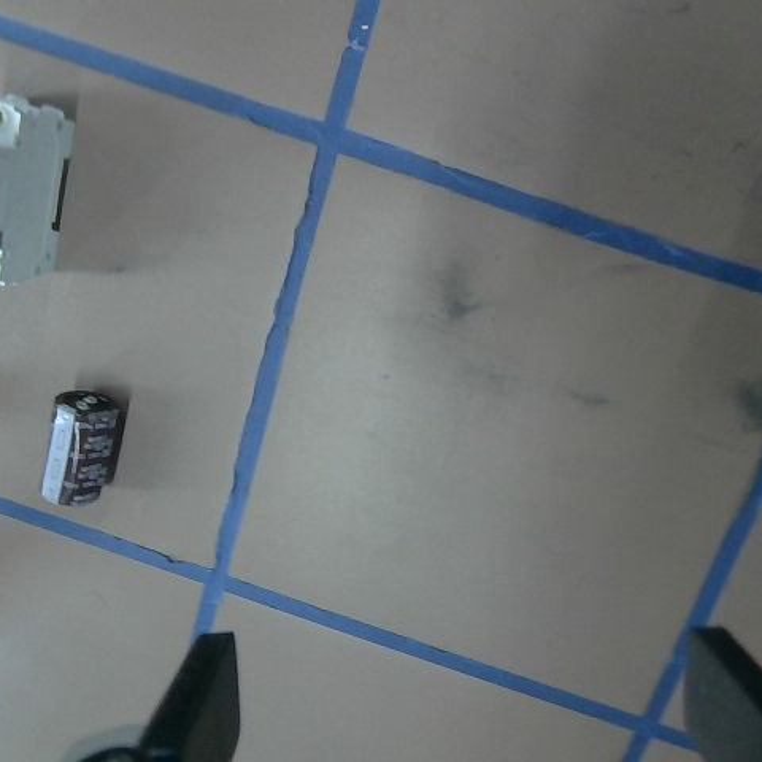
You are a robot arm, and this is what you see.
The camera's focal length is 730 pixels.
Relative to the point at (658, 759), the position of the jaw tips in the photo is higher.
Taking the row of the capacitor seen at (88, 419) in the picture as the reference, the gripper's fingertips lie below it.
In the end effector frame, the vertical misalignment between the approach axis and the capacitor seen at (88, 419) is 0.019m up.
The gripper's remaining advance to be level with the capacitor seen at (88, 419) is 0.198m.
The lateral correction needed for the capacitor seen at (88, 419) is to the left.
